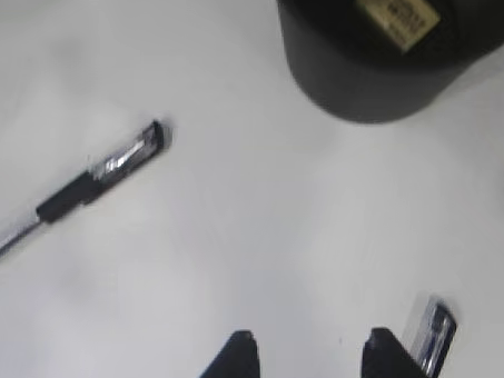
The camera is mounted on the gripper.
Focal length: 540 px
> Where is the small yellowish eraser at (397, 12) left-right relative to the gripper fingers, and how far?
Centering the tool tip on the small yellowish eraser at (397, 12) calls for a sideways translation of 1.6 in right.
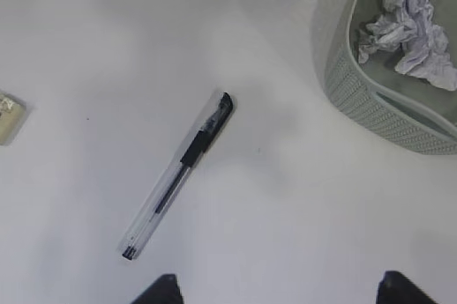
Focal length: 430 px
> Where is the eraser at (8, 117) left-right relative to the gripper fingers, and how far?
Centering the tool tip on the eraser at (8, 117) calls for a sideways translation of 7.4 in left.
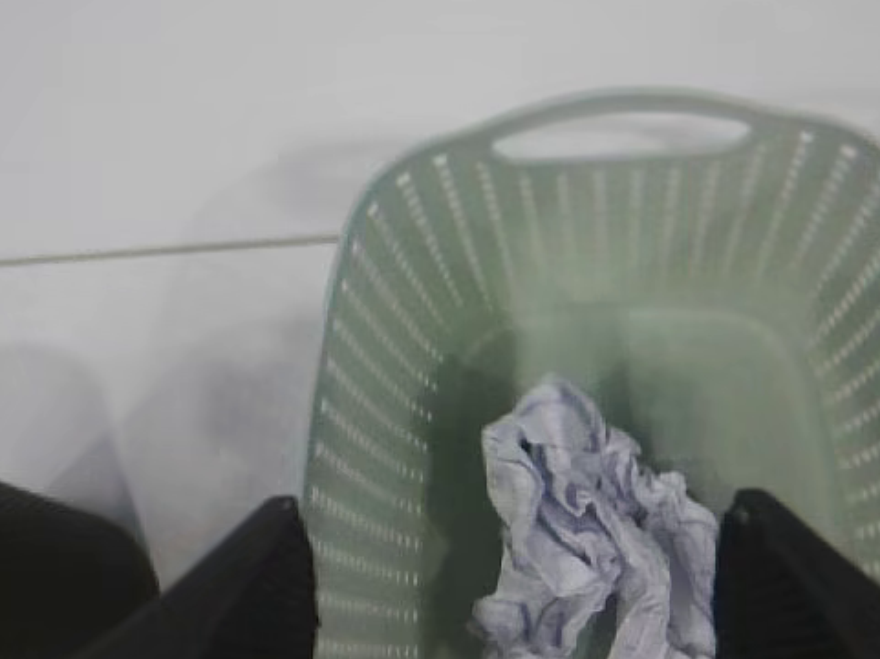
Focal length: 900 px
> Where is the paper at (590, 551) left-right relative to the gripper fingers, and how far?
Centering the tool tip on the paper at (590, 551) calls for a sideways translation of 1.0 in right.
